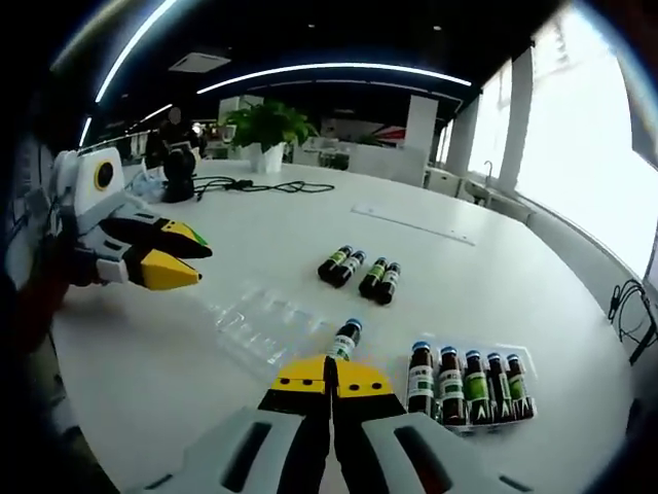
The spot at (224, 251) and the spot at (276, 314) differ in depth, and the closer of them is the spot at (276, 314).
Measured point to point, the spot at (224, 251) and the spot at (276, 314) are 15 cm apart.
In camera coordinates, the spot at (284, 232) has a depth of 35 cm.
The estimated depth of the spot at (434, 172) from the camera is 256 cm.
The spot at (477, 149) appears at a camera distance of 294 cm.
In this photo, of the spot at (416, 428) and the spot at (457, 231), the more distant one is the spot at (457, 231).
